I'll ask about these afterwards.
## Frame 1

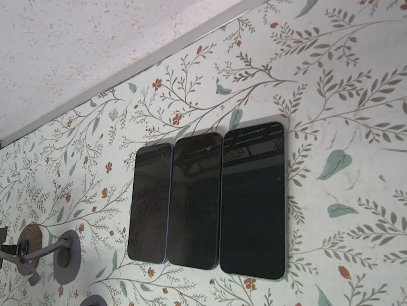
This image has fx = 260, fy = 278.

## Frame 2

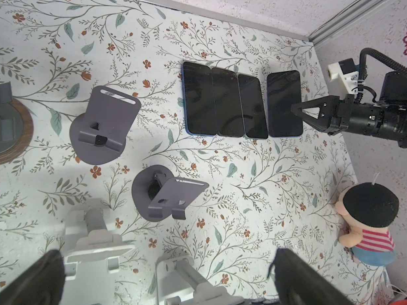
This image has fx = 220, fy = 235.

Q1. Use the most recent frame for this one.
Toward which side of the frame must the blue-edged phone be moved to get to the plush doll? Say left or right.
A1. right

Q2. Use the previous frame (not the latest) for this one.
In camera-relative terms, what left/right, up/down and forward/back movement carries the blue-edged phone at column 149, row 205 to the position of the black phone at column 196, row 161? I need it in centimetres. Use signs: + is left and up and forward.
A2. -6.2, +5.2, -3.2

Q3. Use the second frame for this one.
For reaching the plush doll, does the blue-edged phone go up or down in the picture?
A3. down

